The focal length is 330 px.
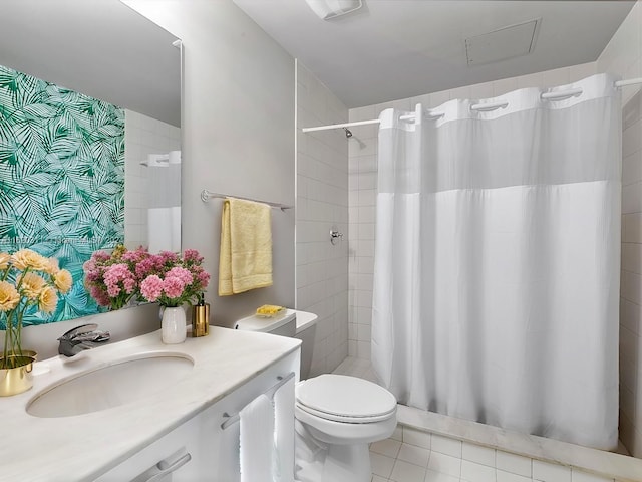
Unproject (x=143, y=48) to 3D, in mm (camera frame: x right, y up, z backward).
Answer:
(-632, 686, -1191)

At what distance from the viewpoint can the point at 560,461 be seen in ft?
4.68

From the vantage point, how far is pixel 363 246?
9.28 ft

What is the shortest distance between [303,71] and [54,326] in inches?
75.6

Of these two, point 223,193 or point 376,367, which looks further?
point 376,367

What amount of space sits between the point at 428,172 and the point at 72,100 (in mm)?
1613

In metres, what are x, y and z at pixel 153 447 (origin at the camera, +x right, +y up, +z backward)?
(-0.31, -0.39, -0.63)

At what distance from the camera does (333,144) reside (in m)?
2.58

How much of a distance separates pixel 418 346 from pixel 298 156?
4.42 feet

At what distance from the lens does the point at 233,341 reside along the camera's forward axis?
1095 millimetres

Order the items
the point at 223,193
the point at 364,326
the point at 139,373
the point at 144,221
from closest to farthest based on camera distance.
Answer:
1. the point at 139,373
2. the point at 144,221
3. the point at 223,193
4. the point at 364,326

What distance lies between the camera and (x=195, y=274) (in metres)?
1.15

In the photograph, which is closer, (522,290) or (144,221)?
(144,221)

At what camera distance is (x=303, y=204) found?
2.16 metres

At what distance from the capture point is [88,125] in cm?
100

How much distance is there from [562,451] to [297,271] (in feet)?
5.10

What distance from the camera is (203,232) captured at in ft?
4.65

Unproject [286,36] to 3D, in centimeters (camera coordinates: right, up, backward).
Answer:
(-19, 113, -184)

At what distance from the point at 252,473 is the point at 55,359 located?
62 cm

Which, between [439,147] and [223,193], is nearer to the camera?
[223,193]

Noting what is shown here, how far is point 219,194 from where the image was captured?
57.6 inches

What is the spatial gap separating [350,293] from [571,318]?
1.59 m

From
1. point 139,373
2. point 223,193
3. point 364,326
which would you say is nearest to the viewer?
point 139,373
